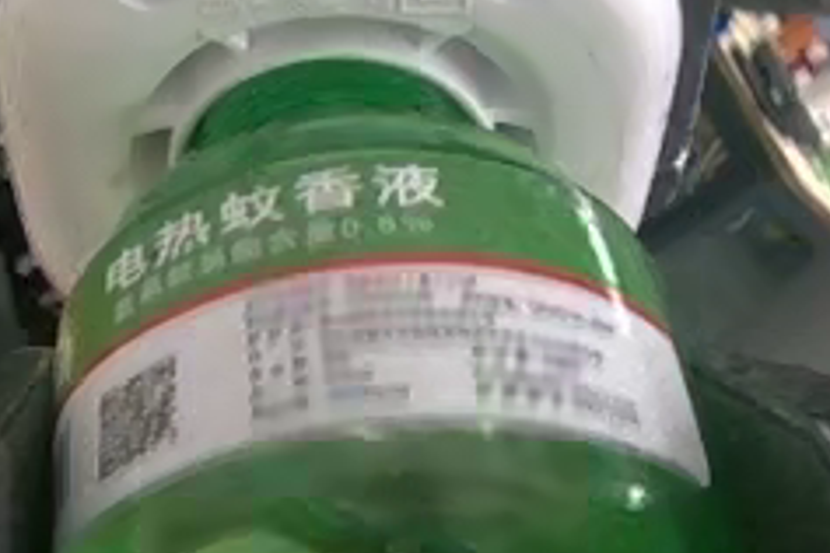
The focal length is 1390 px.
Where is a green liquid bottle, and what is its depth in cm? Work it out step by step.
Pixel: (397, 533)
Edges: (61, 432), (695, 432)
Size in pixels = 695 − 61 = 634 px
True size ≈ 3.6 cm
Depth = focal length × true size ÷ size in pixels = 1390 × 3.6 ÷ 634 = 7.9 cm
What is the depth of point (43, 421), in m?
0.085
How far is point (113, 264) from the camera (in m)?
0.087
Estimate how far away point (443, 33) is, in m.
0.099
